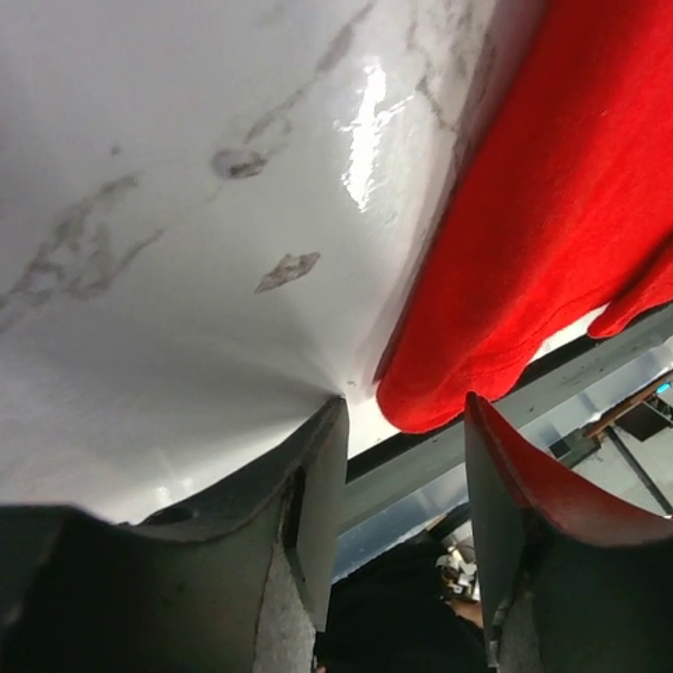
(1) How close are the fingertips to the red cloth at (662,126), distance-wise?
Solution: 9.0 centimeters.
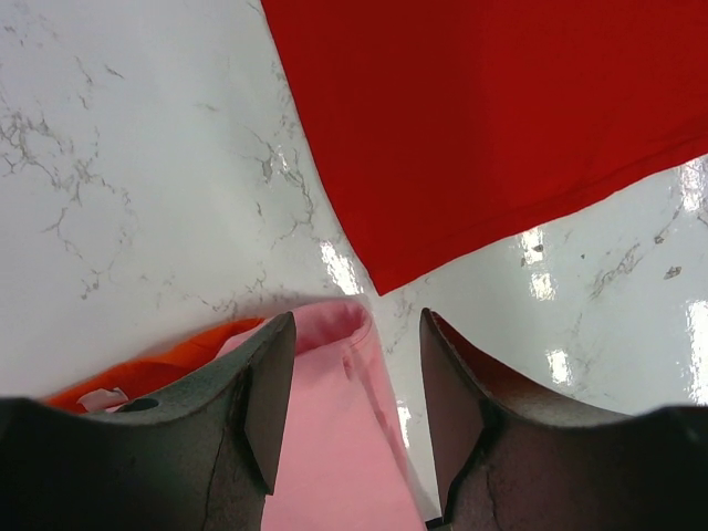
(2) How close are the fingertips to the red cloth at (466,122), distance-wise?
Solution: 12.7 centimeters.
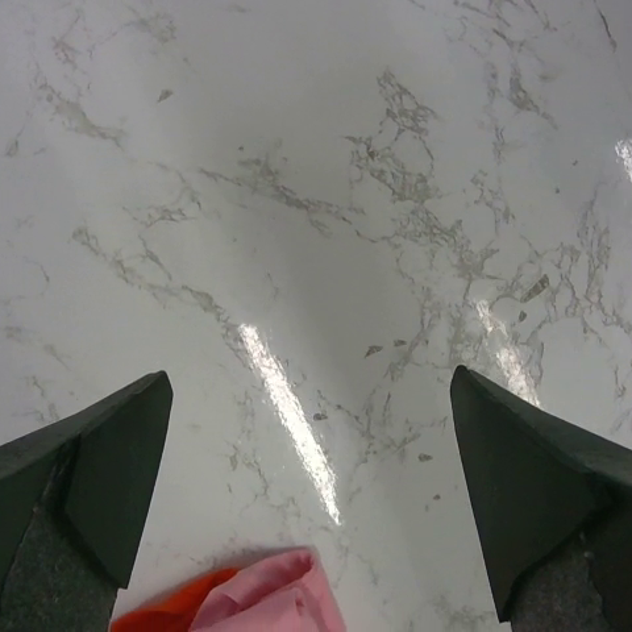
(3) How close are the fingertips to the cloth at (173,612), distance-wise?
Solution: 32.2 centimeters.
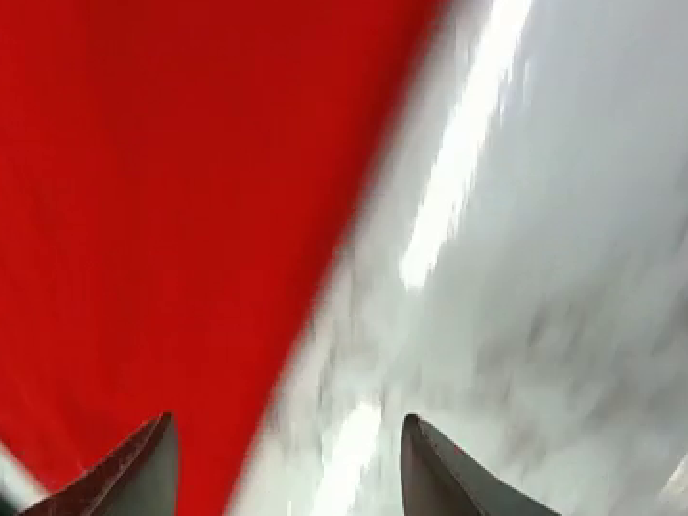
(4) How close are the fingertips to the red cloth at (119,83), distance-wise?
Solution: 12.3 centimeters.
